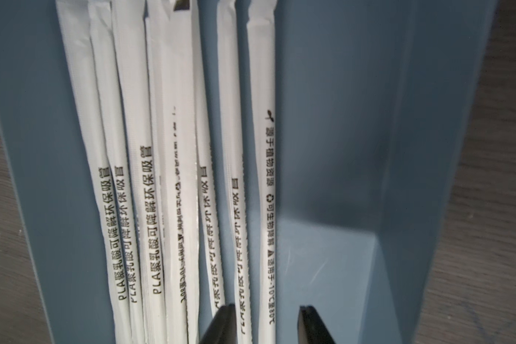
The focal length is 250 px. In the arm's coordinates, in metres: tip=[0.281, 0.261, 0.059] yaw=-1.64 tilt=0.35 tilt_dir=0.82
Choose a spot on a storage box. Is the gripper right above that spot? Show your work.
Storage box: at (384, 21)
Where the gripper would land: (296, 257)
Error right in the picture ~ 0.033 m
Error up in the picture ~ 0.103 m
Picture right, in the arm's axes = (cos(yaw), sin(yaw)) = (cos(-1.64), sin(-1.64)) = (-0.069, -0.998)
Picture up, in the arm's axes = (-sin(yaw), cos(yaw)) = (0.998, -0.069)
Move = error right * picture right + error up * picture up = 0.033 * (-0.069, -0.998) + 0.103 * (0.998, -0.069) = (0.101, -0.040) m
Goal = tip + move = (0.281, 0.261) + (0.101, -0.040) = (0.382, 0.221) m
Distance to move = sqrt(0.101**2 + (-0.040)**2) = 0.109 m
Lined up (within 0.02 m)? 0.109 >= 0.02, so no
